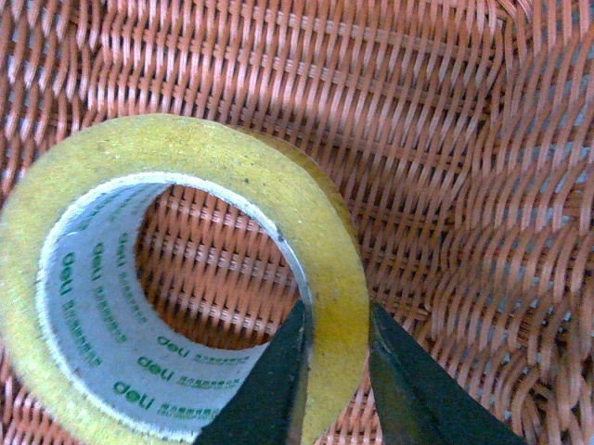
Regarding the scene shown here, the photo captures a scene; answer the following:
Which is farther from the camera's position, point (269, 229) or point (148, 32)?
point (148, 32)

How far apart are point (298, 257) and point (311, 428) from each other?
4.7 centimetres

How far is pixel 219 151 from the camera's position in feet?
0.320

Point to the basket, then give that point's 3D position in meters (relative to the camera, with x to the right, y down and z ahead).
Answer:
[437, 140], at (0.056, -0.035, 0.148)

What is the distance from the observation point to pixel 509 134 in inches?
5.33

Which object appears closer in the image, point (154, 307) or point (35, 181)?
point (35, 181)

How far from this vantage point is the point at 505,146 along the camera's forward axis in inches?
5.34

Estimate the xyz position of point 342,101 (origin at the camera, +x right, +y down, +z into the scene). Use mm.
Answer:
(19, -51, 151)

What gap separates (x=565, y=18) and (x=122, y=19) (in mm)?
169

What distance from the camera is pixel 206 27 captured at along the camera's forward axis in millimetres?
153

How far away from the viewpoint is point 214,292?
158mm

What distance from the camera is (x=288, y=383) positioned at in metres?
0.070

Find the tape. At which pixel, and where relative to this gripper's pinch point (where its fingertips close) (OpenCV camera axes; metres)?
(223,177), offset (-0.027, -0.036, -0.003)

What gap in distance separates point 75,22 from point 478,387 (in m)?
0.209

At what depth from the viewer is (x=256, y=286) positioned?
0.156m

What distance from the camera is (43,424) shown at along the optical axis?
167mm

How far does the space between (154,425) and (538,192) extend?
14.0 cm

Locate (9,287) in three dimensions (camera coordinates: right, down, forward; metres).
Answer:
(-0.082, 0.017, 0.104)

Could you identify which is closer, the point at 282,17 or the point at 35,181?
the point at 35,181
